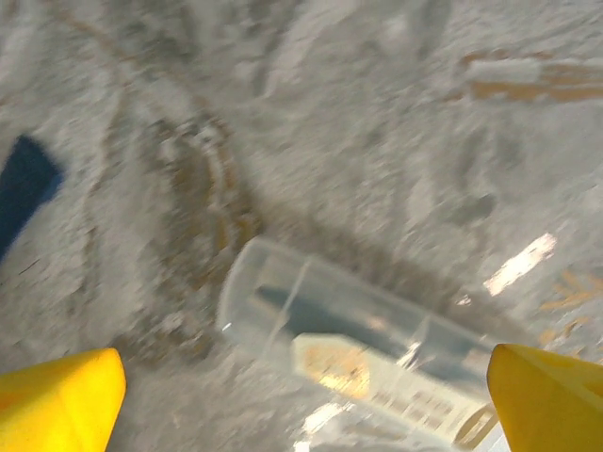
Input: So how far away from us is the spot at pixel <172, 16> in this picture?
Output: 11.9 cm
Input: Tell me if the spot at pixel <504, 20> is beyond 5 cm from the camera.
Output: Yes
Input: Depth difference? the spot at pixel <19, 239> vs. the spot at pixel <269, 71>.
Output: 3.9 cm
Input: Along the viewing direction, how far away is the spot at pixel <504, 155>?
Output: 11.4 cm
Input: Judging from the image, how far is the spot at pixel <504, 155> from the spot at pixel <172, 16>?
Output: 11.5 cm
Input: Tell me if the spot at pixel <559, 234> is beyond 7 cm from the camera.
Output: Yes
